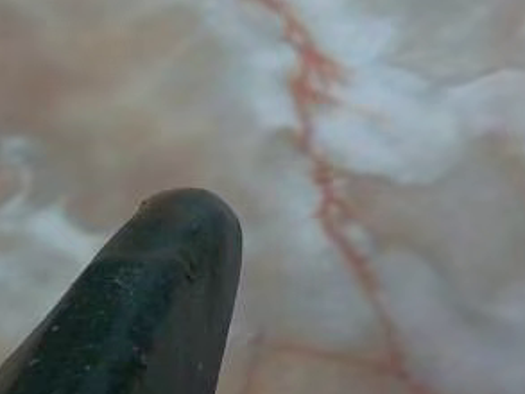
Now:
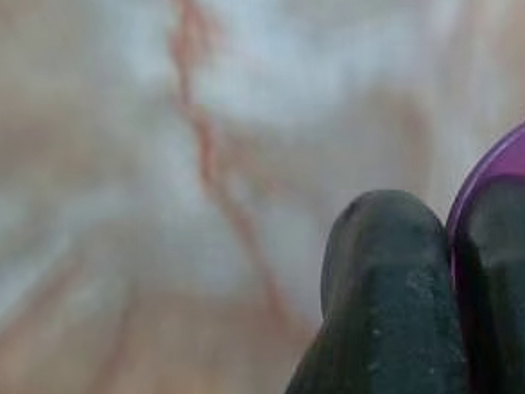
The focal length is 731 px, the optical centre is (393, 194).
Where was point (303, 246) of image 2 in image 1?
[422, 299]
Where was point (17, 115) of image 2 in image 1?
[150, 155]
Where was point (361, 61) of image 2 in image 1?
[476, 116]
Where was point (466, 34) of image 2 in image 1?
out of view
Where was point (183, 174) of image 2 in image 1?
[306, 221]
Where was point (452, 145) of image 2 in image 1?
out of view
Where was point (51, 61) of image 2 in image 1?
[181, 104]
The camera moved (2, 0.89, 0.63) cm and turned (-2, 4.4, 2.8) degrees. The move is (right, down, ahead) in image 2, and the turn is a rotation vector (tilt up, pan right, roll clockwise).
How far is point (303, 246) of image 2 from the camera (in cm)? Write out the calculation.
Same point in image 1: (422, 299)
Lens distortion: small
Without the rotation = (422, 299) rotated by (2, -4.4, -2.8) degrees = (370, 273)
Disparity in x = 370 - 303 = 67 px
Pixels from centre = 370 - 393 = -23 px
Depth = (focal length × move right - pixels from centre × move ahead) / disparity = (731 × 2 - (-23) × 0.63) / 67 = (1462 - (-14.49)) / 67 = 1476.49 / 67 = 22.0 cm
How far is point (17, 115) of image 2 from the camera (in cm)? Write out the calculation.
Same point in image 1: (150, 155)
Lens distortion: small
Without the rotation = (150, 155) rotated by (2, -4.4, -2.8) degrees = (83, 142)
Disparity in x = 83 - 17 = 66 px
Pixels from centre = 83 - 393 = -310 px
Depth = (focal length × move right - pixels from centre × move ahead) / disparity = (731 × 2 - (-310) × 0.63) / 66 = (1462 - (-195.3)) / 66 = 1657.3 / 66 = 25.1 cm
